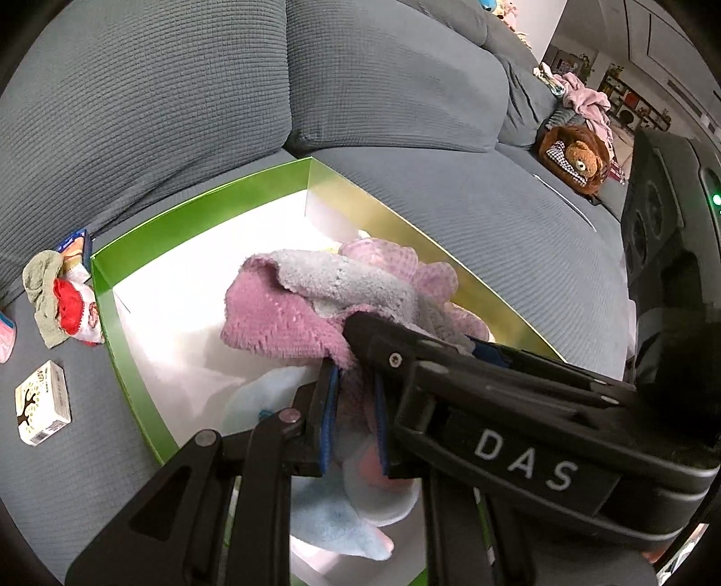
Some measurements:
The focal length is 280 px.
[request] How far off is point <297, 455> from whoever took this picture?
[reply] approximately 2.6 inches
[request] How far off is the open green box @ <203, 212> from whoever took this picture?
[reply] approximately 7.0 inches
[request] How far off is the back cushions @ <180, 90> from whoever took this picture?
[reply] approximately 7.5 inches
